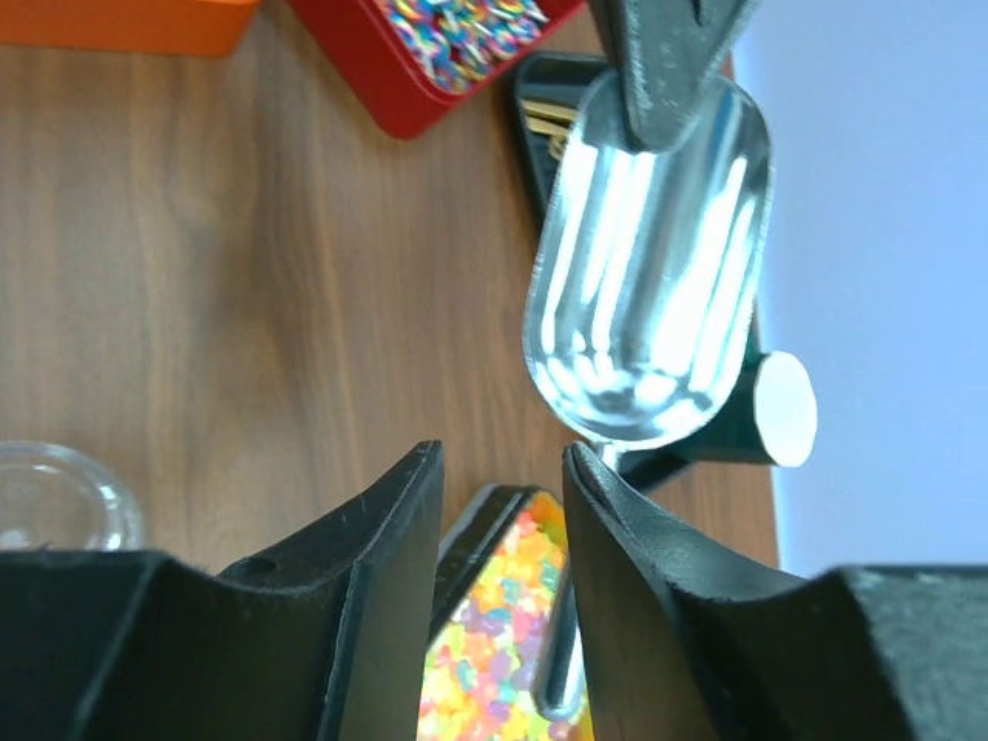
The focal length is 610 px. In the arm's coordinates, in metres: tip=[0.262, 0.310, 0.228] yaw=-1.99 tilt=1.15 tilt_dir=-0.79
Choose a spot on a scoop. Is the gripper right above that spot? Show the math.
Scoop: at (650, 278)
Spot straight below the gripper: (246, 458)
Error right in the image ≈ 0.040 m
Error up in the image ≈ 0.048 m
Image right, in the arm's axes = (cos(yaw), sin(yaw)) = (cos(-1.99), sin(-1.99)) = (-0.407, -0.913)
Image up, in the arm's axes = (-sin(yaw), cos(yaw)) = (0.913, -0.407)
Move = error right × image right + error up × image up = 0.040 × (-0.407, -0.913) + 0.048 × (0.913, -0.407) = (0.028, -0.056) m
New position = tip + move = (0.262, 0.310) + (0.028, -0.056) = (0.290, 0.254) m
Distance to move = √(0.028² + (-0.056)²) = 0.063 m
Lined up (within 0.02 m)? 0.063 ≥ 0.02, so no
